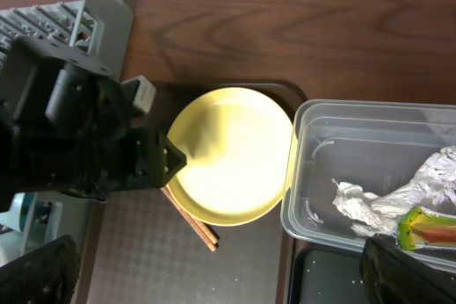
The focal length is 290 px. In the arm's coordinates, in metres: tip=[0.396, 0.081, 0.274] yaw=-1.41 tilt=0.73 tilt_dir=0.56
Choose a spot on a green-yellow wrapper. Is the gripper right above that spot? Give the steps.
Green-yellow wrapper: pixel (452, 230)
Going straight down, the gripper lands at: (289, 235)
Offset right in the image ≈ 0.157 m
Offset up in the image ≈ 0.008 m
Image right, in the arm's axes = (cos(yaw), sin(yaw)) = (cos(-1.41), sin(-1.41)) = (0.160, -0.987)
Image up, in the arm's axes = (-sin(yaw), cos(yaw)) = (0.987, 0.160)
Move = offset right · image right + offset up · image up = 0.157 · (0.160, -0.987) + 0.008 · (0.987, 0.160) = (0.033, -0.154) m
Goal = tip + move = (0.396, 0.081) + (0.033, -0.154) = (0.429, -0.073) m
Distance to move = √(0.033² + (-0.154)²) = 0.157 m
Lined up (within 0.02 m)? 0.157 ≥ 0.02, so no
